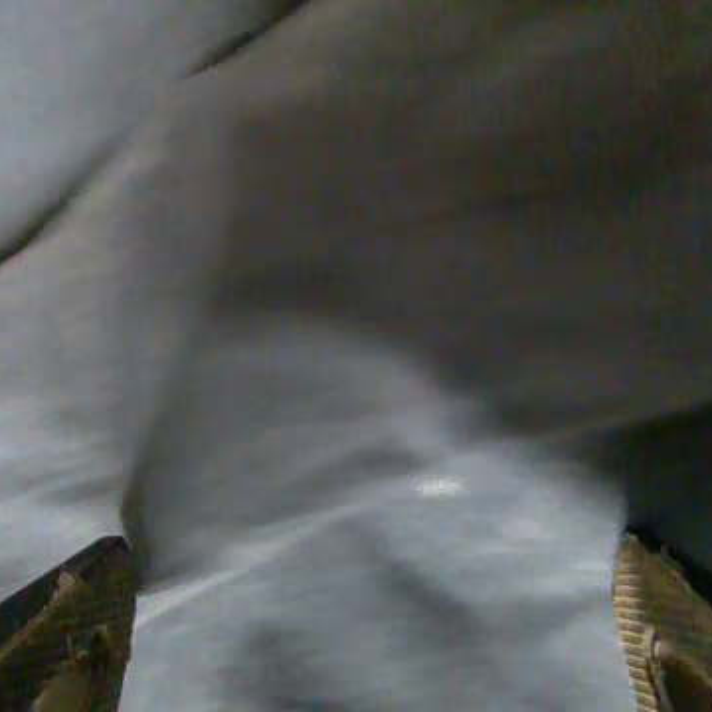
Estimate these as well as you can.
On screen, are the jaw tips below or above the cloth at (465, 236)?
The jaw tips appear below the cloth at (465, 236) in the picture.
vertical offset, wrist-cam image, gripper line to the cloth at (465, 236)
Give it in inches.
The cloth at (465, 236) is 1.9 in up.
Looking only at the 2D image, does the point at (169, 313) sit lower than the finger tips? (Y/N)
N.
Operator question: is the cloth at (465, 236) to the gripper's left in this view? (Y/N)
N.
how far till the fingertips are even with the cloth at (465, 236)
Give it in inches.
0.7 in or so.
